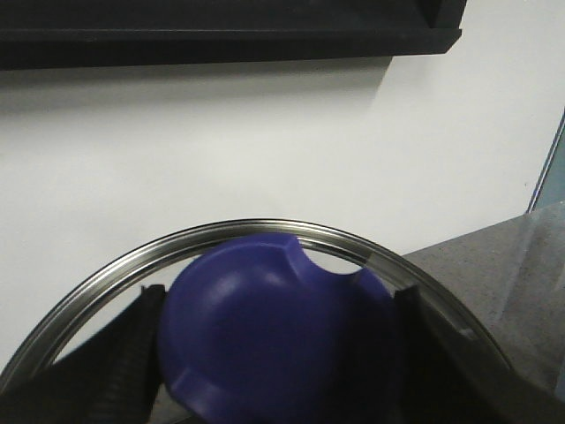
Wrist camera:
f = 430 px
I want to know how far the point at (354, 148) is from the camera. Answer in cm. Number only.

49.6

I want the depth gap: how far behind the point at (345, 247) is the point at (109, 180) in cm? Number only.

16.7

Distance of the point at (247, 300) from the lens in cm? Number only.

12.2

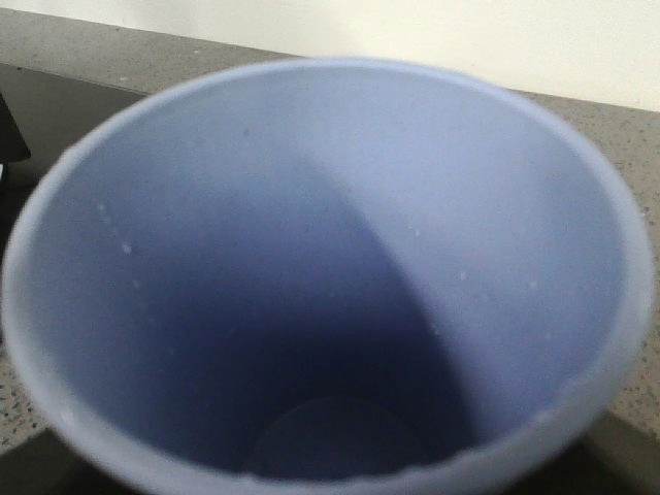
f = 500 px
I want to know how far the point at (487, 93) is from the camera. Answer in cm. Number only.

9.5

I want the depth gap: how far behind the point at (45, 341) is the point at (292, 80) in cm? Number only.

3.7

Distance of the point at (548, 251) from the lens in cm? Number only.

8.8

